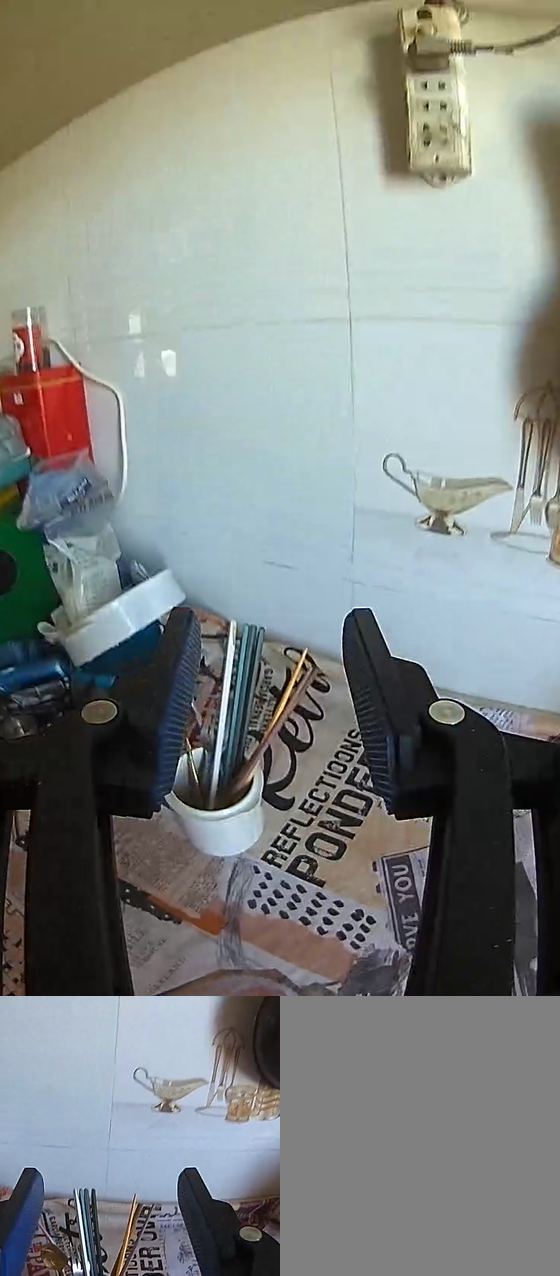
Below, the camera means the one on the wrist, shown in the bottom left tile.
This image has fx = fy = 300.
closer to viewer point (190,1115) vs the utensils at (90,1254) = utensils at (90,1254)
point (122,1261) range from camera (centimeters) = 39
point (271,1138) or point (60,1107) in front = point (60,1107)
